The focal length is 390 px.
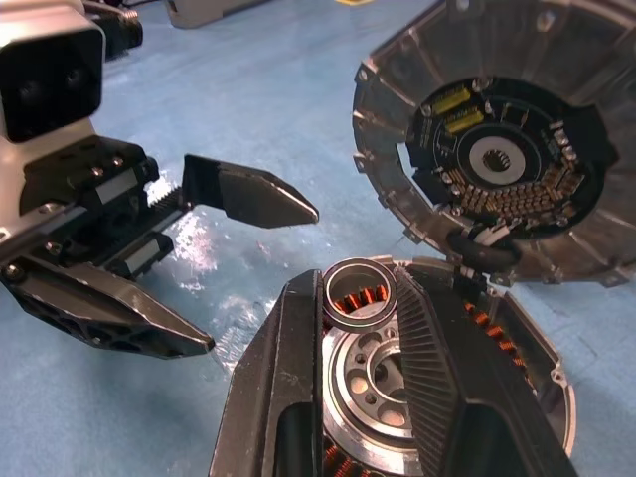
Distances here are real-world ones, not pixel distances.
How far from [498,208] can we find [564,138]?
3.0 cm

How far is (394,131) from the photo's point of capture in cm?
12.1

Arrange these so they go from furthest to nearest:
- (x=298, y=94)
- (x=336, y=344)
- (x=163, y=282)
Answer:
(x=298, y=94) → (x=163, y=282) → (x=336, y=344)

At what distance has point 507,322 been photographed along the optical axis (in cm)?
13.6

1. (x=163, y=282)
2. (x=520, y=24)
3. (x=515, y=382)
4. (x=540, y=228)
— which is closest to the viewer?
(x=515, y=382)

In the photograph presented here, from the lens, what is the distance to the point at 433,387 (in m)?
0.069

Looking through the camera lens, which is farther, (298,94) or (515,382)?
(298,94)

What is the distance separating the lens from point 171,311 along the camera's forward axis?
0.442ft

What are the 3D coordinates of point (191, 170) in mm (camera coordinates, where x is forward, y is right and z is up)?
(201, -63, 37)

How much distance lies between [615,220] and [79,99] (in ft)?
0.610

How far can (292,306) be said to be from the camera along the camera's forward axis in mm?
77

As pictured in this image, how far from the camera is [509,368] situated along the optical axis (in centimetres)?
6.5

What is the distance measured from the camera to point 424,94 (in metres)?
0.109

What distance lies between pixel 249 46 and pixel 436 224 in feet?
1.521

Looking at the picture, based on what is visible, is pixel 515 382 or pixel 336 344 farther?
pixel 336 344

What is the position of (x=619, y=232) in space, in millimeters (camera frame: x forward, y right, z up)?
(99, 77, 3)

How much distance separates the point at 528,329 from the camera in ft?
0.423

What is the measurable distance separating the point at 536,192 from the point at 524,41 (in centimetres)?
4.1

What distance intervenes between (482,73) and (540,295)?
0.123 meters

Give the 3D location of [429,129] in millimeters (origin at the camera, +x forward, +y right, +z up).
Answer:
(118, 35, 34)

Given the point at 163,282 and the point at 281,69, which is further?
the point at 281,69

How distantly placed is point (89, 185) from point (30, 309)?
2.01 inches

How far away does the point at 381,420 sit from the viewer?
0.125 meters
